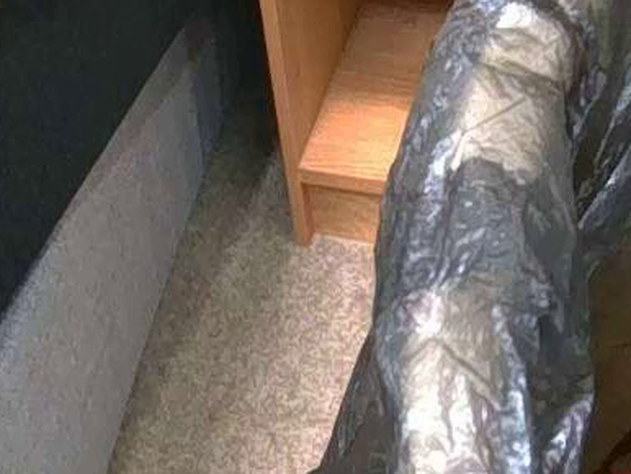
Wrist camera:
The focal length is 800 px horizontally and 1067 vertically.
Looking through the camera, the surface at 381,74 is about 0.782 meters away.
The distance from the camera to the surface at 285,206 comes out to 0.783 meters.
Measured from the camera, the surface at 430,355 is 0.108 meters away.
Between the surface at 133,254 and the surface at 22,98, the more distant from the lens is the surface at 133,254.
